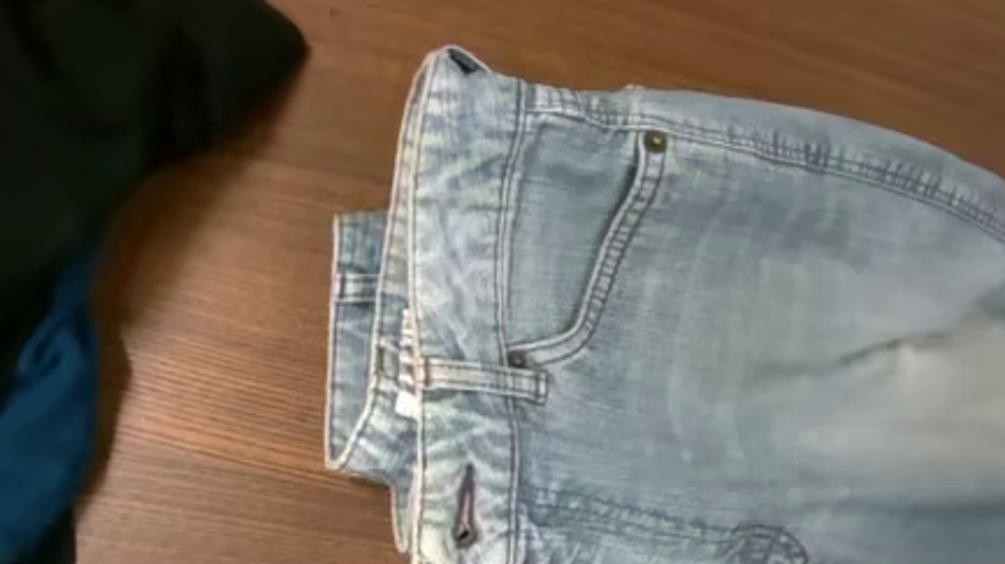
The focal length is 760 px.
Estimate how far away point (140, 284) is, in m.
0.325
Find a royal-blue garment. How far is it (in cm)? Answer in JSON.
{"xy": [1, 493], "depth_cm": 27.3}
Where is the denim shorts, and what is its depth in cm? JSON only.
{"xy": [734, 358], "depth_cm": 33.1}
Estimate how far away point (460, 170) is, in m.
0.287
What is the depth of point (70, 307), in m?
0.289
